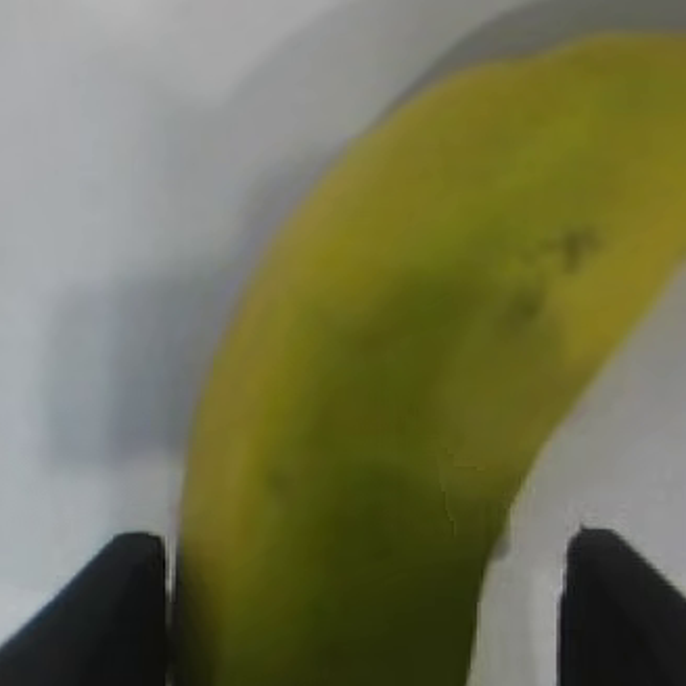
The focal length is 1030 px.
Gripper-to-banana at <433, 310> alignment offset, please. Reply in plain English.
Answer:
It needs 0.6 centimeters right and 4.1 centimeters up.
